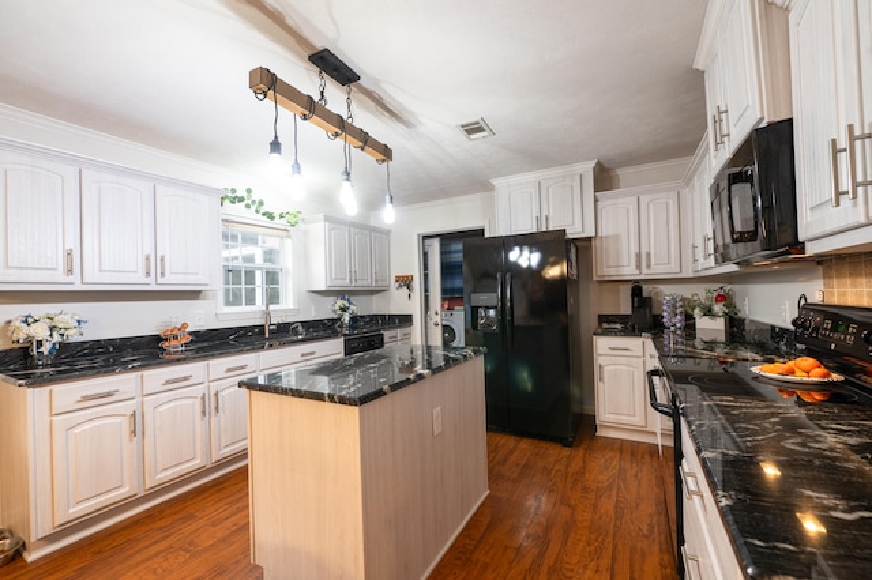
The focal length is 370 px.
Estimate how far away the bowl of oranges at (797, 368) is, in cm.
136.9
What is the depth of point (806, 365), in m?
1.38
